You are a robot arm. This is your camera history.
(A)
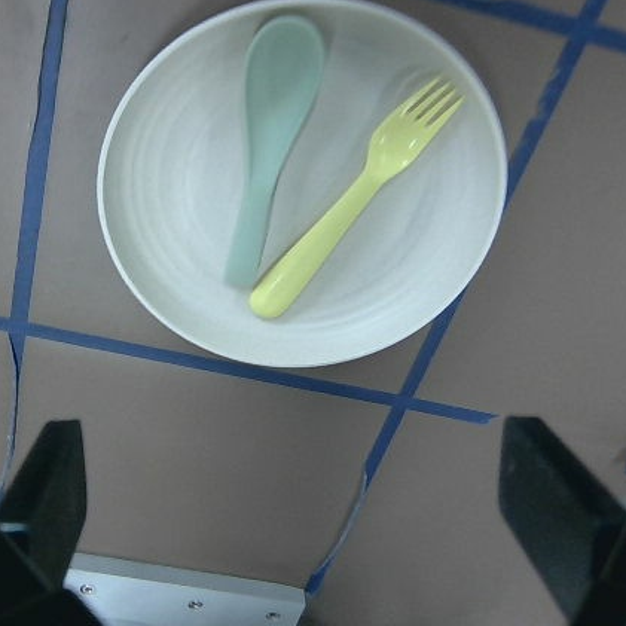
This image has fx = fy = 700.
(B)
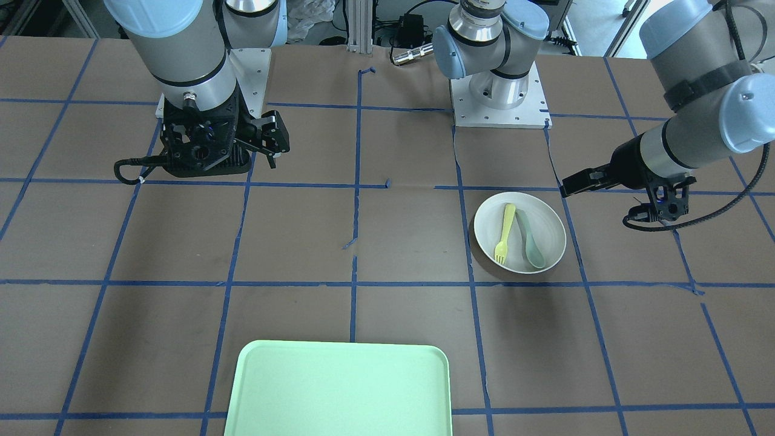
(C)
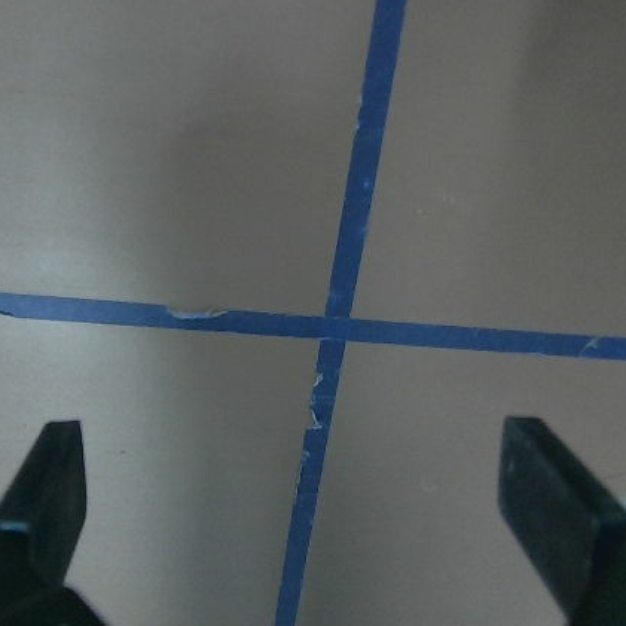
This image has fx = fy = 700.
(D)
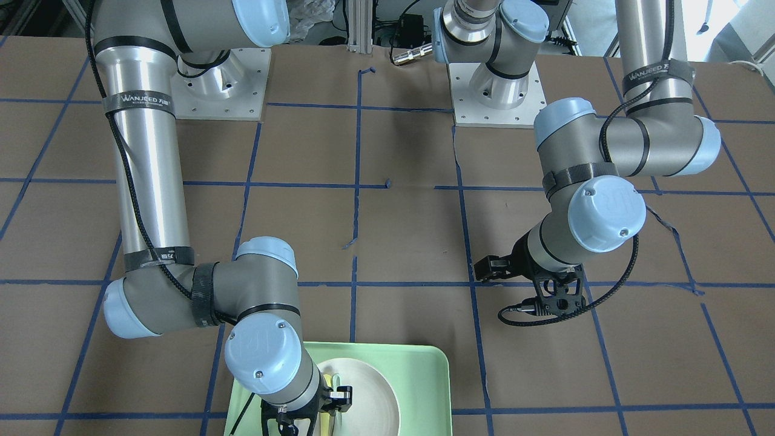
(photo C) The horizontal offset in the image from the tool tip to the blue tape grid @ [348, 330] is 27 millimetres to the right.
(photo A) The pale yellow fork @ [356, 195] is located 216 millimetres from the end effector's fingertips.
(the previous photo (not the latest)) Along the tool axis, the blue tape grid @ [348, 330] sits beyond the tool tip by 106 millimetres.
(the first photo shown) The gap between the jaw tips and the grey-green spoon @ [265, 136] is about 216 millimetres.
